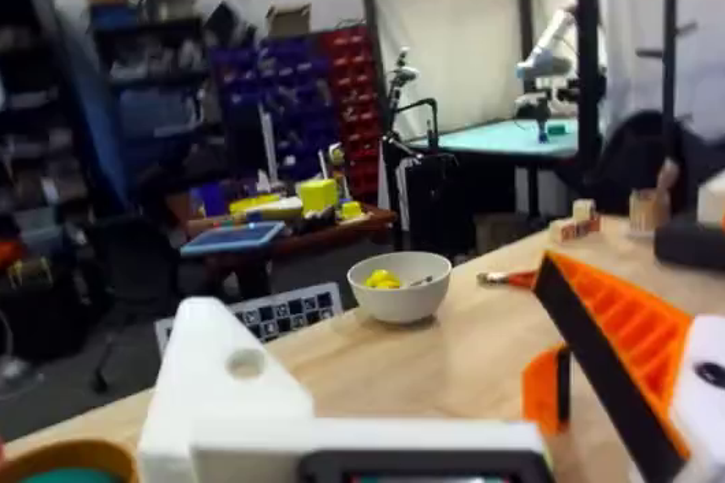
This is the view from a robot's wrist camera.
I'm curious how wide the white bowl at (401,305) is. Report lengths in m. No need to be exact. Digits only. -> 0.13
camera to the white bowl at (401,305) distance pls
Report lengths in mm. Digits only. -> 677
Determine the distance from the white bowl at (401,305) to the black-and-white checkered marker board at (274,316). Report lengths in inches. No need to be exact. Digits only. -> 42
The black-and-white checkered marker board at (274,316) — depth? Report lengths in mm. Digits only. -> 1714
